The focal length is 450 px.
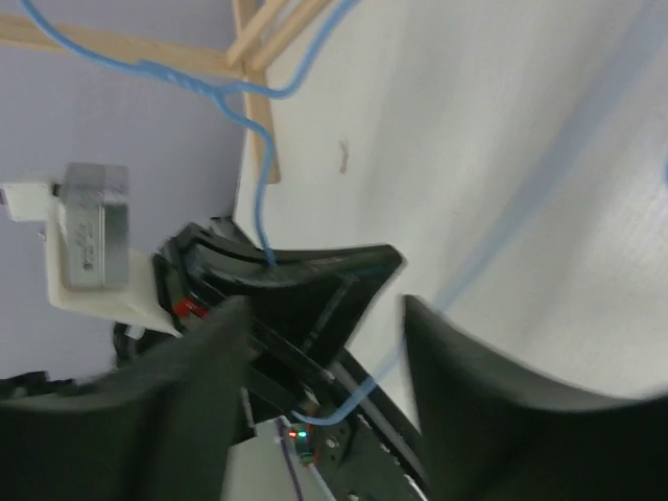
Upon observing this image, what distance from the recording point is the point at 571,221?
24.9 centimetres

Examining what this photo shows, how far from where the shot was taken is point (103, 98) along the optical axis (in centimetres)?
53.6

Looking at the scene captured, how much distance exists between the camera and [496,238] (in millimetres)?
289

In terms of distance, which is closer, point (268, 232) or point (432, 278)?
point (432, 278)

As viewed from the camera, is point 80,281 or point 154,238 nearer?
point 80,281

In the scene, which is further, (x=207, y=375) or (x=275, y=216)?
(x=275, y=216)

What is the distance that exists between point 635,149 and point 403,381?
0.774 ft

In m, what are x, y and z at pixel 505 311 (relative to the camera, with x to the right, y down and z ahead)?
(0.109, 0.039, 0.287)

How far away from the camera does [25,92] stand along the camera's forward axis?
0.492 m

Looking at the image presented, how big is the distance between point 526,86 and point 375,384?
266 millimetres

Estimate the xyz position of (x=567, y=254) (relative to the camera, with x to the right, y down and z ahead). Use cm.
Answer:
(13.0, 0.2, 25.2)

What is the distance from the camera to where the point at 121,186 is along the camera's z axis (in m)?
0.173

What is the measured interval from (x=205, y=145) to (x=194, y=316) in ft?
1.615

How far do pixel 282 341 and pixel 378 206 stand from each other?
0.599 feet

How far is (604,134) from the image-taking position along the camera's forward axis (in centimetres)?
23.2

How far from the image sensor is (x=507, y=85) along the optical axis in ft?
0.897

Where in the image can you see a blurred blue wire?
(515, 209)

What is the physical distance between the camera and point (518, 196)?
27.4 centimetres
